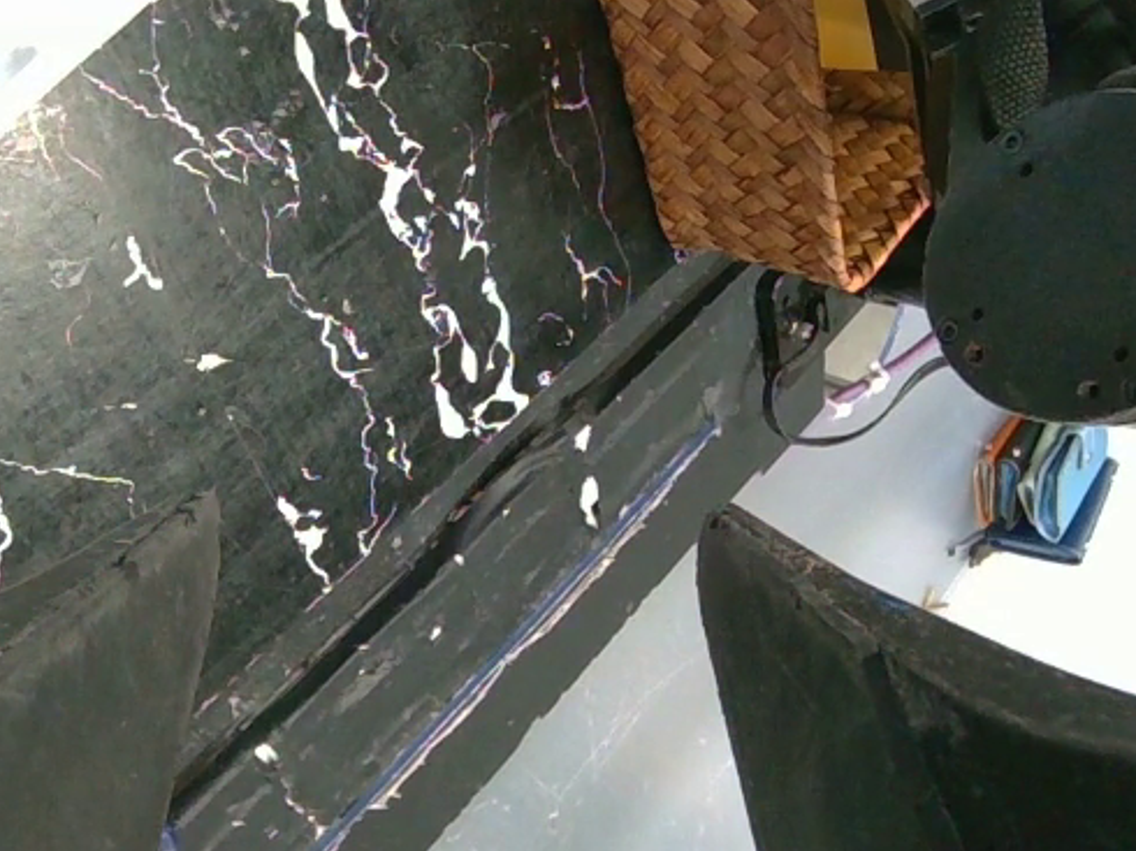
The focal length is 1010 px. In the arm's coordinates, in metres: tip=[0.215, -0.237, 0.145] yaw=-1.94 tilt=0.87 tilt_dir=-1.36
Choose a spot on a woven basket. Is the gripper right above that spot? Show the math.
Woven basket: pixel (777, 133)
Where the gripper would land: (60, 301)
Error right in the picture ~ 0.206 m
Error up in the picture ~ 0.021 m
Picture right, in the arm's axes = (cos(yaw), sin(yaw)) = (cos(-1.94), sin(-1.94)) = (-0.361, -0.933)
Picture up, in the arm's axes = (-sin(yaw), cos(yaw)) = (0.933, -0.361)
Move = error right * picture right + error up * picture up = 0.206 * (-0.361, -0.933) + 0.021 * (0.933, -0.361) = (-0.055, -0.200) m
Goal = tip + move = (0.215, -0.237) + (-0.055, -0.200) = (0.160, -0.437) m
Distance to move = sqrt((-0.055)**2 + (-0.200)**2) = 0.207 m
Lined up (within 0.02 m)? 0.207 >= 0.02, so no
